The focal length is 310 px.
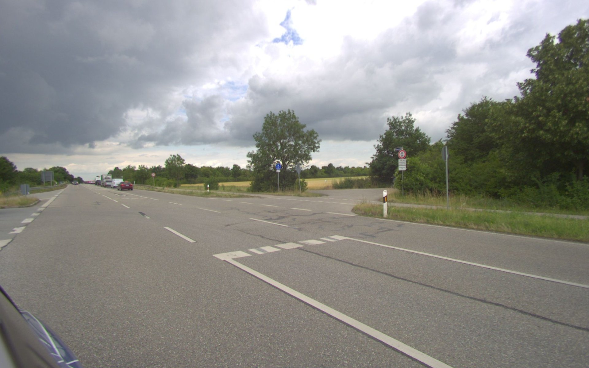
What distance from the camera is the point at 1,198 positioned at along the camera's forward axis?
47.9 ft

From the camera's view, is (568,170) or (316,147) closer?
(568,170)

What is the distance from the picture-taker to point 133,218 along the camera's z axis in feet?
41.7

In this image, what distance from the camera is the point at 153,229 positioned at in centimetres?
963

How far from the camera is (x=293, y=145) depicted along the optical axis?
31544 millimetres

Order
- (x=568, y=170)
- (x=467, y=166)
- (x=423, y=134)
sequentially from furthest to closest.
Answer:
(x=423, y=134)
(x=467, y=166)
(x=568, y=170)

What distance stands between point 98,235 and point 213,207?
918 centimetres

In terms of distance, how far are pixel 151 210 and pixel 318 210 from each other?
874cm

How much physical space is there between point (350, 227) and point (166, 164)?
5617 cm

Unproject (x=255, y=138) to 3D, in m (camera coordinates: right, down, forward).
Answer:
(-3.81, -4.68, 33.42)

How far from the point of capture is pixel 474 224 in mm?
8942

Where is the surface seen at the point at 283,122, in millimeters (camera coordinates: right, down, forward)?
(-640, -6080, 31841)

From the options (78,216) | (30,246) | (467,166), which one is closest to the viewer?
(30,246)

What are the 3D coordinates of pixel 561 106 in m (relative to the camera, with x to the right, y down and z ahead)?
(11.16, -3.06, 12.56)

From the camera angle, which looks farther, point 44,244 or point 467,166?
point 467,166

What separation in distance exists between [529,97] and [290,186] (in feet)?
71.4

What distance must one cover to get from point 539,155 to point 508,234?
9.51 meters

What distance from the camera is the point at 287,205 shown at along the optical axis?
18.2 meters

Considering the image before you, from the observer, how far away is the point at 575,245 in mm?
6396

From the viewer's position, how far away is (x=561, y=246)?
20.7 feet

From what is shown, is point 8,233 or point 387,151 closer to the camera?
point 8,233

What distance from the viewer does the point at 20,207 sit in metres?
18.5

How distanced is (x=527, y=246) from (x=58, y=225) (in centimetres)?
1377
